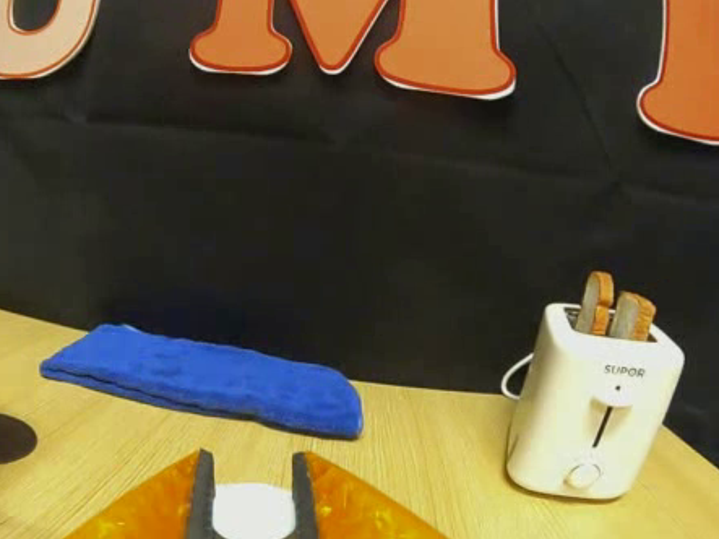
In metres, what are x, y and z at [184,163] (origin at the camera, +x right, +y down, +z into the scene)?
(-0.205, -0.143, 0.573)

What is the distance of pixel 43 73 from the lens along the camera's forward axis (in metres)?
0.539

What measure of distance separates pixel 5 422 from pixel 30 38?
1.824 feet

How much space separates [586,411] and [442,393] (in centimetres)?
29.5

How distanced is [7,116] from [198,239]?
0.349 meters

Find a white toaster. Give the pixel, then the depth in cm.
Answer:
(593, 400), 38.2 cm

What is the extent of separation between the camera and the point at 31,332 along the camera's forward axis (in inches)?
23.94

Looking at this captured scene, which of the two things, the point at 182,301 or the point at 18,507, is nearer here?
the point at 18,507

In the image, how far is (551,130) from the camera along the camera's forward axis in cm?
52.2

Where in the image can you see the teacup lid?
[254,515]

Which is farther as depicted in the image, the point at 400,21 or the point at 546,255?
the point at 546,255

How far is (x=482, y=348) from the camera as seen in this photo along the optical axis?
0.625 meters

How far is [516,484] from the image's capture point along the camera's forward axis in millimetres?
450

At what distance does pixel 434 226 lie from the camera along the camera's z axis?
576mm

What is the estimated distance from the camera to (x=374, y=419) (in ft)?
1.883

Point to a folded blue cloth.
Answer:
[206,377]

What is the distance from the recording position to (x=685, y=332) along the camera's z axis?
0.562m

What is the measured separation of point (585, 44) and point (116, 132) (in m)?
0.569

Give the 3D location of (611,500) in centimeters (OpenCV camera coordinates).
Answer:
(25.4, 24.9, 40.6)
